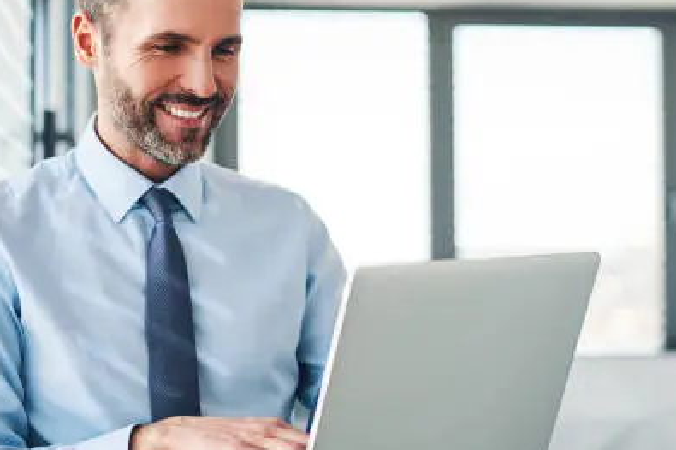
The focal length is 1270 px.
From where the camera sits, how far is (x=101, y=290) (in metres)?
1.12

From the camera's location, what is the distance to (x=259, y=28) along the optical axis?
15.1ft

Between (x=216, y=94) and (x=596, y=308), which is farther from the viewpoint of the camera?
(x=596, y=308)

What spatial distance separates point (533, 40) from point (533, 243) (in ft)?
2.50

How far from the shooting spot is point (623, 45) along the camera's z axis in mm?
4787

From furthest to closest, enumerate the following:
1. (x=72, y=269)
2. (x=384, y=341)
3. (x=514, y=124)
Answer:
(x=514, y=124) → (x=72, y=269) → (x=384, y=341)

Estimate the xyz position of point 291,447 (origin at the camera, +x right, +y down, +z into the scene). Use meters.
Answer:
(-0.03, 0.16, 0.92)

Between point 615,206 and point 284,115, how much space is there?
130cm

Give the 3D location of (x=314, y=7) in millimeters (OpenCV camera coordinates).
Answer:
(-87, -793, 4628)

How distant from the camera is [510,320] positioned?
1.02 m

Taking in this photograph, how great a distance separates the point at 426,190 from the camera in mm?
4697

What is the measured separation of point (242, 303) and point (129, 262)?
0.11 meters

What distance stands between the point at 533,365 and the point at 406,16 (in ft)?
12.2

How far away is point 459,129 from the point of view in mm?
4707

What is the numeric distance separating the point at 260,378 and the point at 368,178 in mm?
3513

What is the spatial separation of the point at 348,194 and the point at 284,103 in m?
0.40

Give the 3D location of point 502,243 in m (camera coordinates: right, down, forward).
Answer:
(0.61, 0.07, 4.74)

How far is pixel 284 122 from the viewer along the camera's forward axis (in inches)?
181

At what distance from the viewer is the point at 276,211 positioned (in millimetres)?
1255

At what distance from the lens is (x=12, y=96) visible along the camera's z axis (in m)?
2.07

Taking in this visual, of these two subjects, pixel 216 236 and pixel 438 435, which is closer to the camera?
pixel 438 435

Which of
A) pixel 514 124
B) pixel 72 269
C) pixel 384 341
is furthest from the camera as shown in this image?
pixel 514 124

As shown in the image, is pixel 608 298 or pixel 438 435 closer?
pixel 438 435
